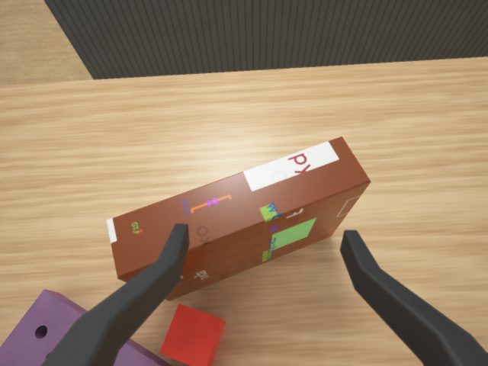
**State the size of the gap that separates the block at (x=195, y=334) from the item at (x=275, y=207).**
0.9 centimeters

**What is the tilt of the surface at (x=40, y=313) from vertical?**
90 degrees

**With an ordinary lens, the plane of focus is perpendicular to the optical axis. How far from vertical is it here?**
64 degrees

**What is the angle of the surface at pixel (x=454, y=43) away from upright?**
0 degrees

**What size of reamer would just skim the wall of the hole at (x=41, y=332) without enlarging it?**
0.8 centimeters

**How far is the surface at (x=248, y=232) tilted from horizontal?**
89 degrees

